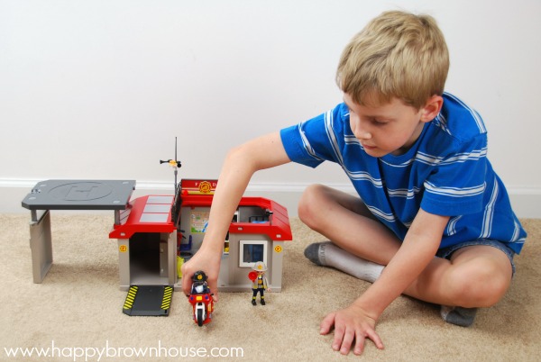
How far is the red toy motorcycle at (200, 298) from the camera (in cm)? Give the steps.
Endpoints: (194, 272), (207, 323)
Actual size: about 8.4 cm
Size in pixels = sqrt((207 - 194)^2 + (323 - 272)^2) = 53 px
Focal length: about 590 px
Depth = focal length * actual size / size in pixels = 590 * 8.4 / 53 = 93.5 cm
